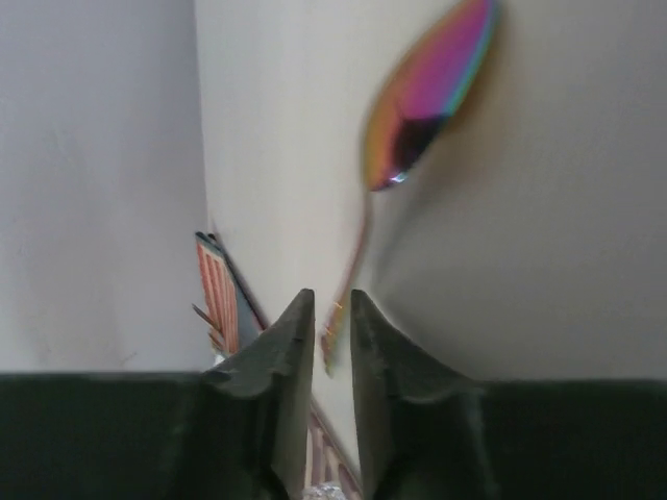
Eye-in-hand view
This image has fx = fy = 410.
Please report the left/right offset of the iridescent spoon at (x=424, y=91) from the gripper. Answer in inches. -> 0.9 inches right, approximately.
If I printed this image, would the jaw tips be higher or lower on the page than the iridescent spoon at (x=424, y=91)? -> The jaw tips are lower in the image.
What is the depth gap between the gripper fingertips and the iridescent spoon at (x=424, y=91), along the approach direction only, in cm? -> 1.1 centimeters along the approach axis.
